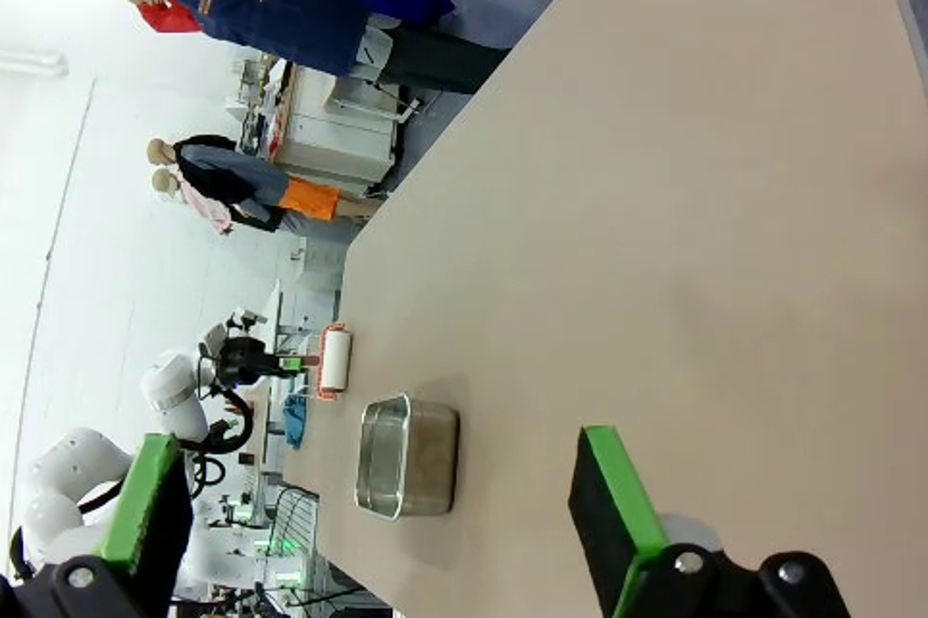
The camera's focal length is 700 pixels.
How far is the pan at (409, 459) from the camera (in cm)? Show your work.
True size ≈ 11.5 cm
Opposite edges: (403, 517), (413, 398)
Size in pixels = √((413 - 403)² + (517 - 398)²) = 119 px
Depth = focal length · true size / size in pixels = 700 · 11.5 / 119 = 67.6 cm
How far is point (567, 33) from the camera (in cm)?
58.9
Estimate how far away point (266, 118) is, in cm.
439.6
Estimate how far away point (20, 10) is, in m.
3.931
